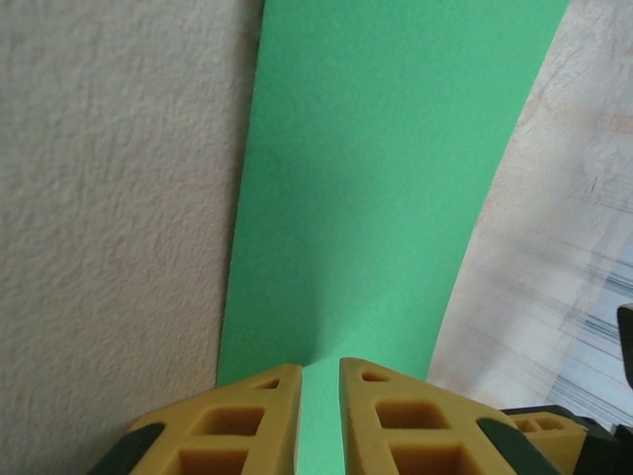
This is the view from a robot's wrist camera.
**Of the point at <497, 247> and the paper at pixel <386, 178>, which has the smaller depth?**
paper at pixel <386, 178>

